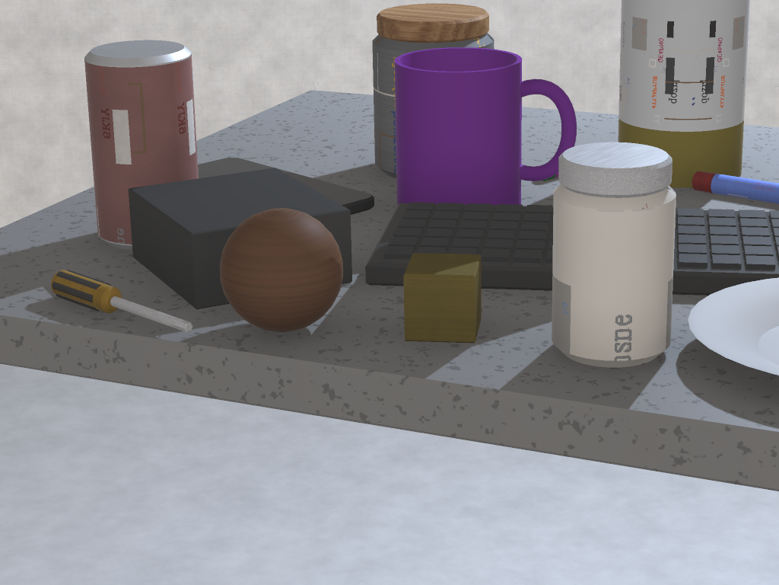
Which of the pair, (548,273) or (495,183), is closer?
(548,273)

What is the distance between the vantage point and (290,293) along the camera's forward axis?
90.0 cm

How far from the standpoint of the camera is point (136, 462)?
2.59 metres

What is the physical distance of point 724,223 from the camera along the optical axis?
105.4 cm

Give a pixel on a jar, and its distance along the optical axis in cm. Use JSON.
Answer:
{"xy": [613, 254], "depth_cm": 85.1}

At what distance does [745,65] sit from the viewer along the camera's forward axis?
1.19 meters

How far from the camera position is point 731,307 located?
3.021 feet

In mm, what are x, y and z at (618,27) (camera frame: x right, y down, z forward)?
(482, -559, 3626)

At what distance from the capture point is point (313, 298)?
2.975 feet

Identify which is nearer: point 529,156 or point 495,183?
point 495,183

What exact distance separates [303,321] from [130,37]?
2748 mm

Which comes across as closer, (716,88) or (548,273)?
(548,273)

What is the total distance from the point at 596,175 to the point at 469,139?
273mm

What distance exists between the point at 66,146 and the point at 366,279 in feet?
8.94

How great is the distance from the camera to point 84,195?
1.21m

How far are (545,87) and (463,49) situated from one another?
0.249 ft

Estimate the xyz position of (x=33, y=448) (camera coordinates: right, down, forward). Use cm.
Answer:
(-54.9, 24.0, 264.7)

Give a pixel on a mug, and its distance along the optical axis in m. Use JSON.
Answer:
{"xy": [468, 126], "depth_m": 1.105}

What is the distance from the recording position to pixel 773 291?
94.2cm
